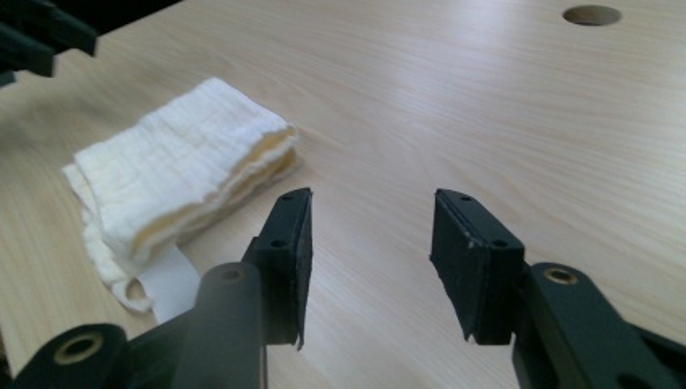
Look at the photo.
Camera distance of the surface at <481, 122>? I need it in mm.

Somewhere near 259mm.

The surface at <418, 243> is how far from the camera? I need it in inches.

7.8in from the camera.

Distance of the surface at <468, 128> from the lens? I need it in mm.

That's 257mm.

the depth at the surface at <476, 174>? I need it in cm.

It's about 22.6cm away.

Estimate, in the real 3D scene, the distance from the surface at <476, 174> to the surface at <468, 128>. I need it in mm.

About 47mm.

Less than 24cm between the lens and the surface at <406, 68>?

No.

